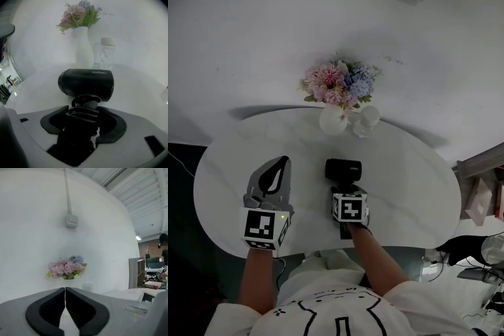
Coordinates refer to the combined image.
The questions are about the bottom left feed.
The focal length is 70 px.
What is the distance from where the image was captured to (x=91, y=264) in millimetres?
546

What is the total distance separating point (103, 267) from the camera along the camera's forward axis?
0.63 meters

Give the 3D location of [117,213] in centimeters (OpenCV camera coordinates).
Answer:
(62.7, -69.3, 115.2)

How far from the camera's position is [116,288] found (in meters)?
0.76

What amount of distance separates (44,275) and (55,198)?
1.945 feet

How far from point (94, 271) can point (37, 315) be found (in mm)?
553

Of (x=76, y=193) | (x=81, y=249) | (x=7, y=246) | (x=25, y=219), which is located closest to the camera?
(x=7, y=246)

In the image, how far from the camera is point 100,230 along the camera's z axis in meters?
0.70

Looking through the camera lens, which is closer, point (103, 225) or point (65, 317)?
point (65, 317)

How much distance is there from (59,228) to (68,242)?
116 millimetres

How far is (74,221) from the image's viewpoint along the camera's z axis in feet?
1.49

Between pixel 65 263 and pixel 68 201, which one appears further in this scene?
pixel 68 201

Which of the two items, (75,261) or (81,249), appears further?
(81,249)

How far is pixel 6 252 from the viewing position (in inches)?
8.43

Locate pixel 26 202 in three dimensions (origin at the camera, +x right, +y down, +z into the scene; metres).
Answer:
(-0.367, -0.352, 0.305)

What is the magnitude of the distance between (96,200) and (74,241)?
73.3 cm

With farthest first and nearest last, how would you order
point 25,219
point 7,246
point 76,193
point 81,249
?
point 76,193, point 81,249, point 25,219, point 7,246

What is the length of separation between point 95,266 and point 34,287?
0.47 m

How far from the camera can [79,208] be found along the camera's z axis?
581 mm

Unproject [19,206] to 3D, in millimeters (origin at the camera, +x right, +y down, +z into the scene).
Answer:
(-400, -314, 271)

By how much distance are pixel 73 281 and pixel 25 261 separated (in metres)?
0.32

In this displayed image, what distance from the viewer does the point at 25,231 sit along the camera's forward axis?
0.953 feet

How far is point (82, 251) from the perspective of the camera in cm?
51.2
